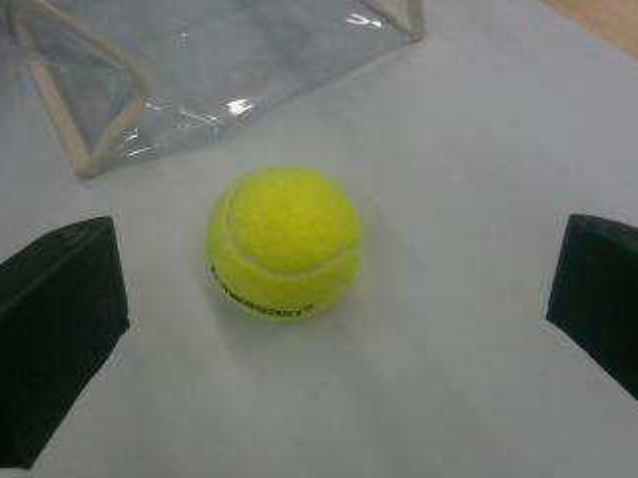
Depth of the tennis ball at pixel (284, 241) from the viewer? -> 15.9 centimetres
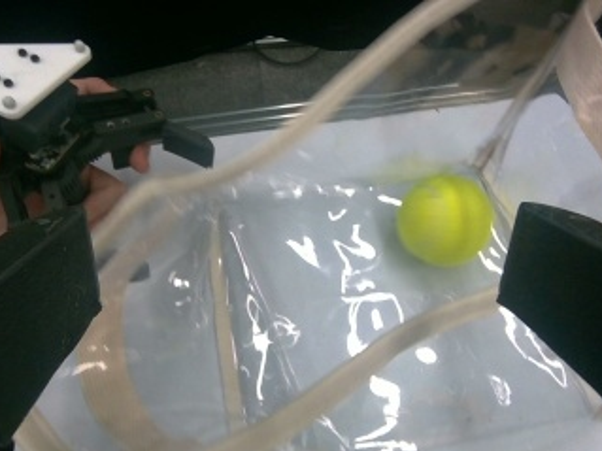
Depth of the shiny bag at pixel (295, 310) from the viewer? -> 31.6 centimetres
